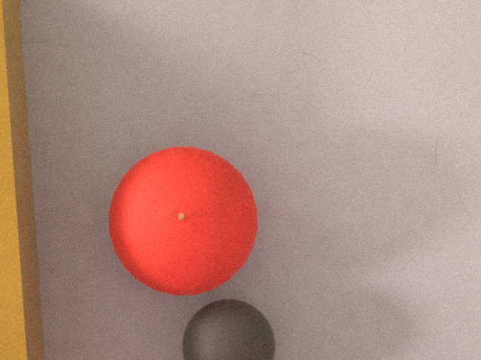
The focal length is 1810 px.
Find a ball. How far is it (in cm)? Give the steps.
Pixel: (228, 333)
Endpoints: (185, 329), (272, 329)
Span in the image = 272 − 185 = 87 px
Real span ≈ 4.0 cm
Depth = focal length × real span ÷ span in the image = 1810 × 4.0 ÷ 87 = 83.2 cm
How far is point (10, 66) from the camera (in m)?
0.80
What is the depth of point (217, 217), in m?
0.80
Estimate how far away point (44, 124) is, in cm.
85.8
